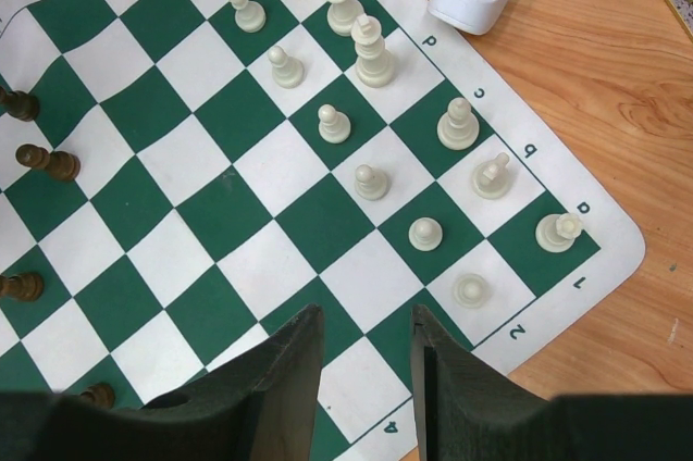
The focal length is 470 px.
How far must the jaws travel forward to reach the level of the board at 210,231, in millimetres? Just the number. 83
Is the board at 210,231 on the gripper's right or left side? left
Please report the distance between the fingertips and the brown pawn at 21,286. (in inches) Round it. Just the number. 8
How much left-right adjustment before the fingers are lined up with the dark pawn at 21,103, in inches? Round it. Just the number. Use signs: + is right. -7
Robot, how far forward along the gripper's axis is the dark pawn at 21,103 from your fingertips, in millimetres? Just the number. 140
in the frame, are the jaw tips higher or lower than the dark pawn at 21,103 lower
